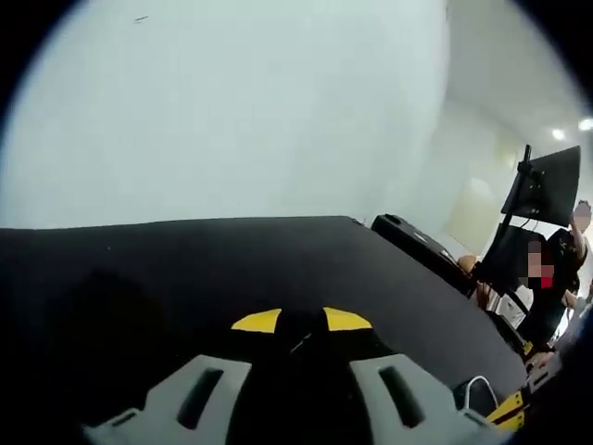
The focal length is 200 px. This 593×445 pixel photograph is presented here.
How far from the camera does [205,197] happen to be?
0.175 m

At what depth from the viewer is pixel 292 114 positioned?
19.9cm

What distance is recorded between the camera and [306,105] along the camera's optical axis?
20.5cm

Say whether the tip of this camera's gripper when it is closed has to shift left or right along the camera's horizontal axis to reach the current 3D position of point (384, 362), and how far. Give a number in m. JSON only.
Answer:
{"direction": "right", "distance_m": 0.034}

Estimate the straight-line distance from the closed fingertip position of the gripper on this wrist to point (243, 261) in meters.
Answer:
0.061

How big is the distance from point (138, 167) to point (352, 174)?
1.325 feet

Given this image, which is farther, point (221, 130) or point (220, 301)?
point (221, 130)

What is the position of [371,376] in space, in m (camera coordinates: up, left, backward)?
(-0.053, -0.024, -0.049)

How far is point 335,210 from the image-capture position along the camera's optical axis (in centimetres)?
45.9

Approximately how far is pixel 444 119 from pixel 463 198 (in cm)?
96.4

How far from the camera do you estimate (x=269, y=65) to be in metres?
0.138

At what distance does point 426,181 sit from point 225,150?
223.7 centimetres

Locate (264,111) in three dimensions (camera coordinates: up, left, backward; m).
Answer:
(0.112, 0.037, -0.171)

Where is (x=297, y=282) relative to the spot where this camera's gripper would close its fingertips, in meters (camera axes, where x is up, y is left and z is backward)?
(-0.001, 0.000, -0.040)

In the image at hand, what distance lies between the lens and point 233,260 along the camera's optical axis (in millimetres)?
154

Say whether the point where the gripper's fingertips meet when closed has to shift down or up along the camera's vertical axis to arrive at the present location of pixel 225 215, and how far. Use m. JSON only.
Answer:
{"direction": "up", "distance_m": 0.059}

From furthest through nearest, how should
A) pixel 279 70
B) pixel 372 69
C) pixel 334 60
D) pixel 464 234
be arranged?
pixel 464 234, pixel 372 69, pixel 334 60, pixel 279 70

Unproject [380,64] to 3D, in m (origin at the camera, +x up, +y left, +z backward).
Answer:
(0.304, -0.152, -0.257)

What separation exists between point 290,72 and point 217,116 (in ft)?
0.303

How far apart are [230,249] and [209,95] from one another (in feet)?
0.442

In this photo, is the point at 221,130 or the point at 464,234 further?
the point at 464,234

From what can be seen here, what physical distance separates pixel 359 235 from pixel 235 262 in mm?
305

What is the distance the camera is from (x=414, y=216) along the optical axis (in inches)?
75.53

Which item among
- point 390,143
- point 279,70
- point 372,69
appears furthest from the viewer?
point 390,143

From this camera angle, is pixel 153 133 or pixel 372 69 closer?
pixel 153 133

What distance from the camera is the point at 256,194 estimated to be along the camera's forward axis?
9.09 inches

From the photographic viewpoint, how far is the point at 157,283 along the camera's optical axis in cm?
9.3
